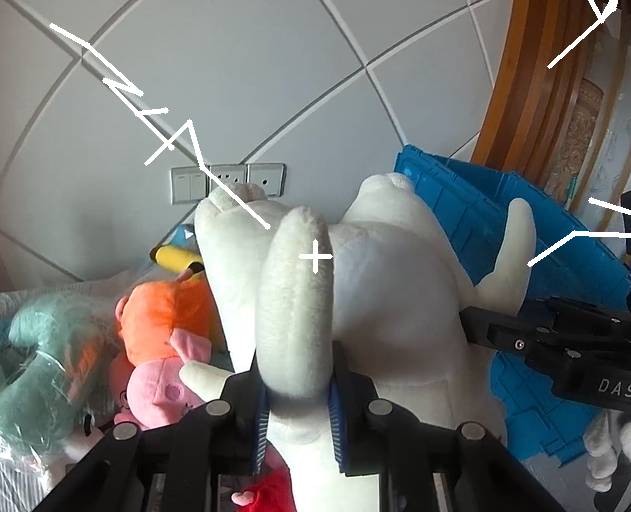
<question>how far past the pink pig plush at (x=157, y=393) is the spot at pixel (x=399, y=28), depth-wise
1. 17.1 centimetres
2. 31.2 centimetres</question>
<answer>2</answer>
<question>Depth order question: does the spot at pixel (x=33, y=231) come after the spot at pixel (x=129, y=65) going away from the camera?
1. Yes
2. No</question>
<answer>1</answer>
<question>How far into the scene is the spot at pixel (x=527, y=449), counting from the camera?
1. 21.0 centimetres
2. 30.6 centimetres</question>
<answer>2</answer>
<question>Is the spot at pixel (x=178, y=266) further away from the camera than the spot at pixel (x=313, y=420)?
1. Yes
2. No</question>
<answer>1</answer>
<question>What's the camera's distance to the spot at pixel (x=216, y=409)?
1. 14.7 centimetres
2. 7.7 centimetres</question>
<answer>2</answer>
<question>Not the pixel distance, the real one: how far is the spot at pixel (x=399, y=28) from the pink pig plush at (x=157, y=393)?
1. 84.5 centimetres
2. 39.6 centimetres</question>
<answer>1</answer>
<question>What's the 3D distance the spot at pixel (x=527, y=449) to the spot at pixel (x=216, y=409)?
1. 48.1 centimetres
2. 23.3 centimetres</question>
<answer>1</answer>
